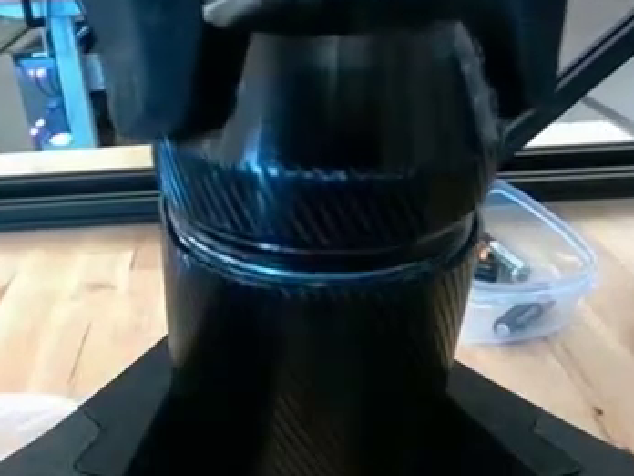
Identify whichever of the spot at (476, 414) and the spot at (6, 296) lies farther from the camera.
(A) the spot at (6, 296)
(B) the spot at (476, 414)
A
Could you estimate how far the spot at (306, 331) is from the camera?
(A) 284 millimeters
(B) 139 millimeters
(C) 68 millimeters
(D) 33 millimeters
C
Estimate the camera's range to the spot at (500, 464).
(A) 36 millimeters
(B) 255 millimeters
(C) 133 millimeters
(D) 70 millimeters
D
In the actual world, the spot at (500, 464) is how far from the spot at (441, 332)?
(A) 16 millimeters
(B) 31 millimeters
A
